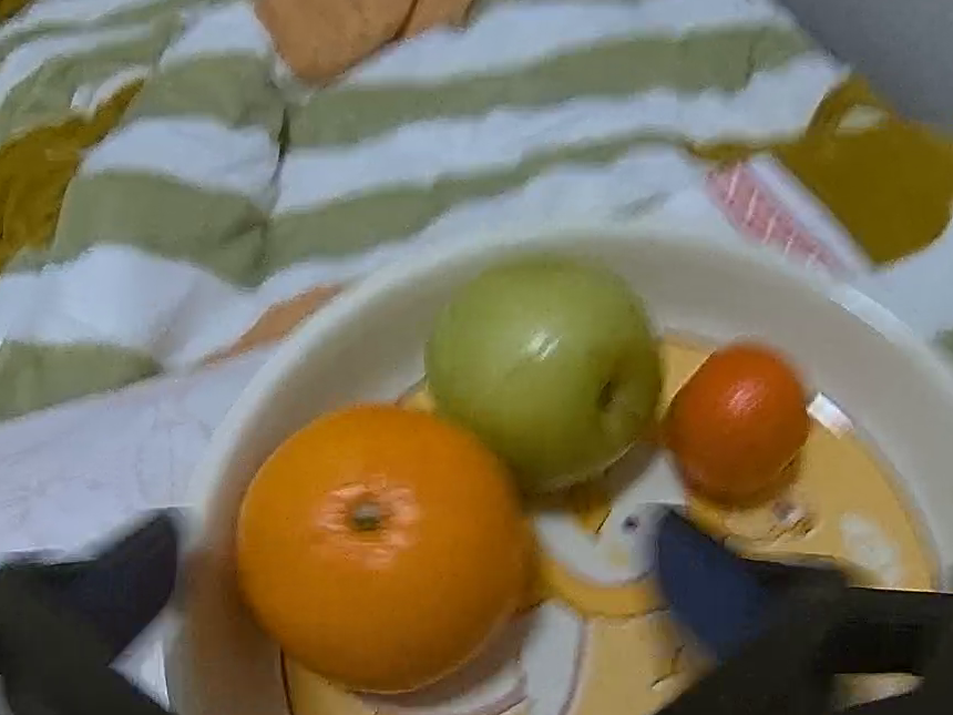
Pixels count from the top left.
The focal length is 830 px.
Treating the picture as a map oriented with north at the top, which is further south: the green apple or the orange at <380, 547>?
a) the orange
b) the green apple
a)
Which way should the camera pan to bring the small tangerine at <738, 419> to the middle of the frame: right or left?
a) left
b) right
b)
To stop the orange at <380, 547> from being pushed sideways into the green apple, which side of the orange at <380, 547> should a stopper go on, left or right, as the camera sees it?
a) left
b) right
b)
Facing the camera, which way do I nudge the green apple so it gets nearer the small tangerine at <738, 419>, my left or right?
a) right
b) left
b)
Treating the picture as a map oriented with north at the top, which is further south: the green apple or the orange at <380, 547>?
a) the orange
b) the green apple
a)
